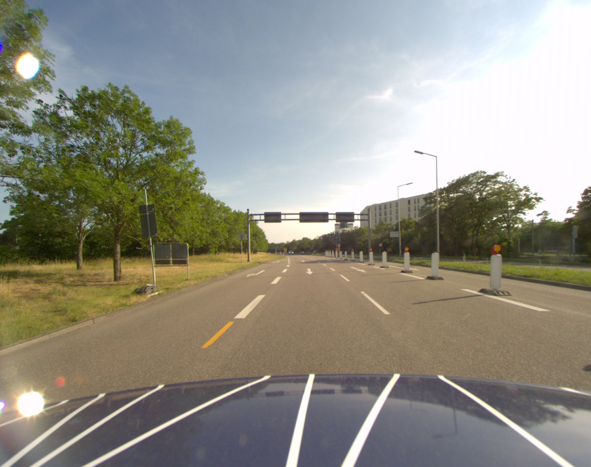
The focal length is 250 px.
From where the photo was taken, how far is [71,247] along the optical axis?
102ft

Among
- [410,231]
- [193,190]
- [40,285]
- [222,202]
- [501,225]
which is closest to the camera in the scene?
[40,285]

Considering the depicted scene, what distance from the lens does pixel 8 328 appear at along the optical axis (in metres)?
6.09

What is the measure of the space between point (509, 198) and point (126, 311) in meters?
41.8

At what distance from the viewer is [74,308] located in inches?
315

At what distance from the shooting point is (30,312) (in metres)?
7.90

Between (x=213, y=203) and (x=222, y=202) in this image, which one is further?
(x=222, y=202)

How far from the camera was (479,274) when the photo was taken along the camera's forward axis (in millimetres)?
12160

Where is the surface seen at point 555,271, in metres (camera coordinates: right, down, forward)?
(12.54, 1.85, 11.12)

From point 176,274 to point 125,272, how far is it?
3.29 m

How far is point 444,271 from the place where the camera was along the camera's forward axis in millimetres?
15142

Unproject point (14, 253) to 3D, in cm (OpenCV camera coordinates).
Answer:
(-2655, 203, 2572)

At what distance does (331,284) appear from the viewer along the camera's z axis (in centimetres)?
1164

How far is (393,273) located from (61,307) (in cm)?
1504

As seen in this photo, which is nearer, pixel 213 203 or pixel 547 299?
pixel 547 299

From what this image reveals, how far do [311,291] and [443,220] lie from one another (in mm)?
32711

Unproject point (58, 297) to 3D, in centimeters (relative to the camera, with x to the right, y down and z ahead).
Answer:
(-890, 245, 1000)

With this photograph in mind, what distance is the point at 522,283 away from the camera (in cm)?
939

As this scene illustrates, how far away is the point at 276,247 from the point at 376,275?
114ft

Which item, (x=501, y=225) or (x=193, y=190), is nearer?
(x=193, y=190)

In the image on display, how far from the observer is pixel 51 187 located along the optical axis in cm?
820

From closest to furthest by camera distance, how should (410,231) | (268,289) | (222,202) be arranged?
(268,289)
(222,202)
(410,231)

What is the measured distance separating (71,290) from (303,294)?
10717 millimetres
